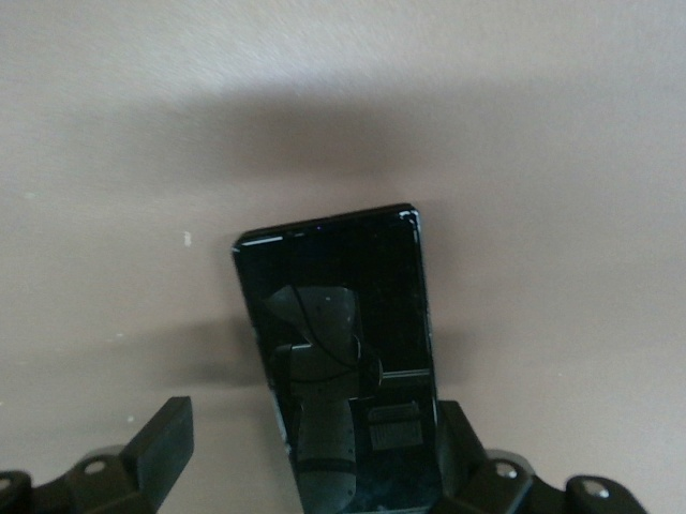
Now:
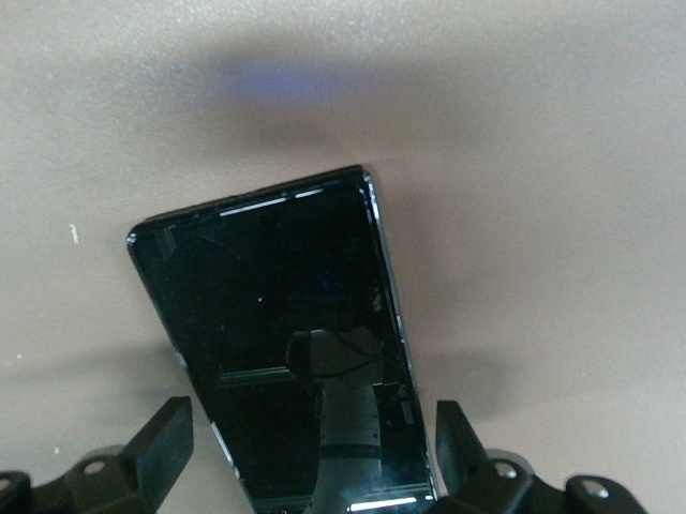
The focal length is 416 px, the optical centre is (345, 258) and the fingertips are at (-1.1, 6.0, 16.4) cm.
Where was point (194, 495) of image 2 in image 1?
[240, 468]
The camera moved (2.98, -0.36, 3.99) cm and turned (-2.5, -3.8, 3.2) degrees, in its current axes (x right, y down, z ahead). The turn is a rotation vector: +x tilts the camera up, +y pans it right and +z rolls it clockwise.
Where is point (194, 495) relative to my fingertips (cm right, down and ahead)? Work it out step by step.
In image 1: (240, 468)
Lens distortion: small
With the camera's turn undone = (240, 468) rotated by (2.5, 3.8, -3.2) degrees = (282, 448)
Parallax in x = 282 - 194 = 88 px
Pixels from centre = 282 - 345 = -63 px
Depth = (focal length * move right - pixels from centre * move ahead) / parallax = (416 * 2.98 - (-63) * 3.99) / 88 = (1239.68 - (-251.37)) / 88 = 1491.05 / 88 = 16.9 cm
Right of the camera = (x - centre x) * depth / focal length = (194 - 345) * 16.9 / 416 = -6.1 cm
Down from the camera = (y - centre y) * depth / focal length = (495 - 258) * 16.9 / 416 = 9.6 cm
Offset = (right, down, depth) - fingertips = (-6.1, 9.6, 16.9) - (-1.1, 6.0, 16.4) = (-5.0, 3.6, 0.5) cm
Between the fingers? no
